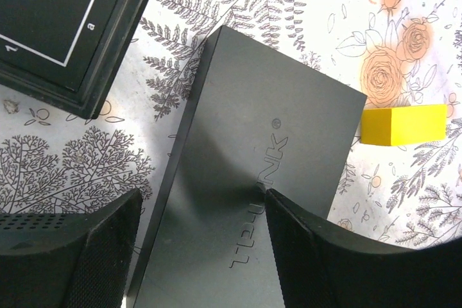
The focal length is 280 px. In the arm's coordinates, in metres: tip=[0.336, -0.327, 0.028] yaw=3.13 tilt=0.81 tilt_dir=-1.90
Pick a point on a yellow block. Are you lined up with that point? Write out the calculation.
Yellow block: at (398, 125)
Spot straight below the gripper: (203, 191)
Offset right in the picture ~ 0.128 m
Offset up in the picture ~ 0.036 m
Picture right, in the arm's axes = (cos(yaw), sin(yaw)) = (cos(3.13), sin(3.13)) = (-1.000, 0.012)
Picture up, in the arm's axes = (-sin(yaw), cos(yaw)) = (-0.012, -1.000)
Move = offset right * picture right + offset up * picture up = 0.128 * (-1.000, 0.012) + 0.036 * (-0.012, -1.000) = (-0.128, -0.034) m
Goal = tip + move = (0.336, -0.327) + (-0.128, -0.034) = (0.208, -0.361) m
Length of the move = sqrt((-0.128)**2 + (-0.034)**2) = 0.132 m
Lined up (within 0.02 m)? 0.132 >= 0.02, so no
